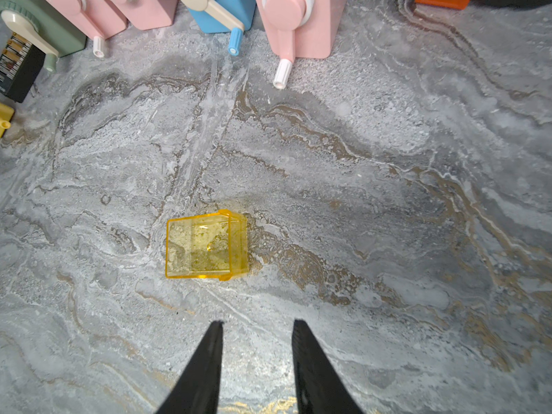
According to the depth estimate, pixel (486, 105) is 172 millimetres from the camera.
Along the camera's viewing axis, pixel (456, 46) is 183 millimetres out.
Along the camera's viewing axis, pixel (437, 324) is 158 millimetres out.
